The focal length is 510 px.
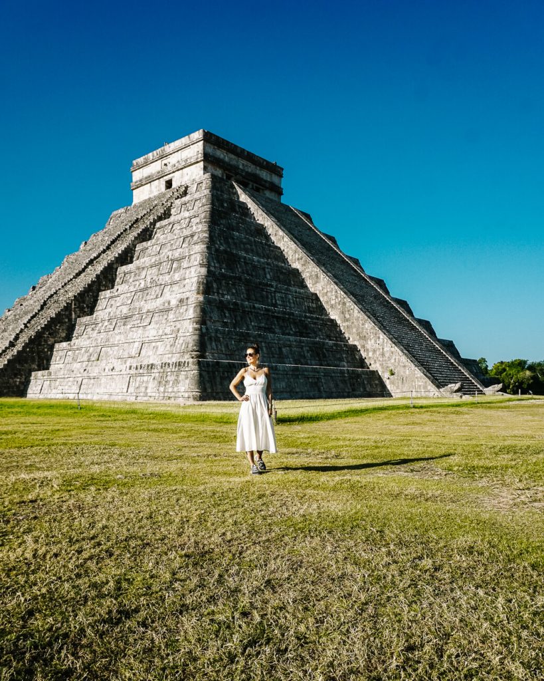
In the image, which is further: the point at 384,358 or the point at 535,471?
the point at 384,358

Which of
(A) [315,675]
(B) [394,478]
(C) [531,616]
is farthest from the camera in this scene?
(B) [394,478]

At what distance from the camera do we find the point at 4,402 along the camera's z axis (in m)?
16.5

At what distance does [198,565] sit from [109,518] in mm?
1230

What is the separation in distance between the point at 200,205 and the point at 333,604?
2683 cm

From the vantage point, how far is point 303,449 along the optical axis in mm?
8188

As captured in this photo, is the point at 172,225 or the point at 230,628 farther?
the point at 172,225

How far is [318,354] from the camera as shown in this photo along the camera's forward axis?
2342 cm

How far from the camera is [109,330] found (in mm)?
22656

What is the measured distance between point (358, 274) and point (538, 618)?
3122 cm

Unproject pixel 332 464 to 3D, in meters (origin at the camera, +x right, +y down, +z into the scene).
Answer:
(0.81, 1.66, 6.78)

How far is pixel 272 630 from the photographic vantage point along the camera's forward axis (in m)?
2.52

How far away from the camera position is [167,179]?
35.5 m

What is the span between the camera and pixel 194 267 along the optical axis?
21.8 metres

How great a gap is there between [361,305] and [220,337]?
10410 mm

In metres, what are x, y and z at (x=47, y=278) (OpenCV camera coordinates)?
(-15.70, -4.30, 35.31)

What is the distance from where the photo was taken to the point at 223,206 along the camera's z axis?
28.5m

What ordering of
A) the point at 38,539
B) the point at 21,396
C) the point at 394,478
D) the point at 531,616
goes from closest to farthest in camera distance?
the point at 531,616
the point at 38,539
the point at 394,478
the point at 21,396

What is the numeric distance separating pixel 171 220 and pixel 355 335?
1222 cm

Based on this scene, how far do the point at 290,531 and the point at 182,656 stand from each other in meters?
1.60

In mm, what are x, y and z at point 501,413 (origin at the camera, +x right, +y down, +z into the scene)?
(7200, 2285, 15867)

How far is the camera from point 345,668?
2254 millimetres
